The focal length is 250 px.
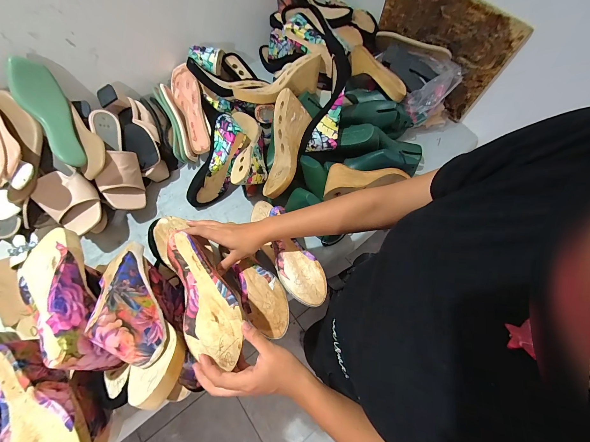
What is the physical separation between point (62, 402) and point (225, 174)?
474 mm

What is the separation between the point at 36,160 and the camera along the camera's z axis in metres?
0.52

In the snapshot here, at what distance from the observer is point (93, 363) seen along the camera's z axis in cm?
33.6

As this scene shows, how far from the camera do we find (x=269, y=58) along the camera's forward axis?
822mm

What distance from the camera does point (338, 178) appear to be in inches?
21.20

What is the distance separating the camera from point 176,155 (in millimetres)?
646

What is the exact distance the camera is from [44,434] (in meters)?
0.28

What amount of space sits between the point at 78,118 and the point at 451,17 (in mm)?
923

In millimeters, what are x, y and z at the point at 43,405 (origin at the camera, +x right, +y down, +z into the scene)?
(-297, 218, 297)

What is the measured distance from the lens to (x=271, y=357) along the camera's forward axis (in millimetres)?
333

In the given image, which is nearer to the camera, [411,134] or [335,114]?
[335,114]

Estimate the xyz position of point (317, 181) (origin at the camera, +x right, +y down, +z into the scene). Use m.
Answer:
(0.053, -0.092, 0.592)

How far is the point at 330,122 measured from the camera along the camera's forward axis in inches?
23.24

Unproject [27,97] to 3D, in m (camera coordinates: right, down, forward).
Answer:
(-0.541, -0.250, 0.507)

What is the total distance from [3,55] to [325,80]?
70.8cm

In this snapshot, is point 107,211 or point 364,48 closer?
point 107,211

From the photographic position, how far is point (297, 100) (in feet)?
1.83

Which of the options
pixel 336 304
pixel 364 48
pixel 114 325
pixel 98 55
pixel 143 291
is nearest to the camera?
pixel 114 325

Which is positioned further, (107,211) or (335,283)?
(107,211)

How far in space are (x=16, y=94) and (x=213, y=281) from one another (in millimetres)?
571

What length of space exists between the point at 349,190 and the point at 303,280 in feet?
0.71

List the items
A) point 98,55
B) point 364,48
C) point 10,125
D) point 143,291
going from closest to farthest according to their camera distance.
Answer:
point 143,291 < point 10,125 < point 98,55 < point 364,48

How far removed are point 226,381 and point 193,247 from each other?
18.5 cm
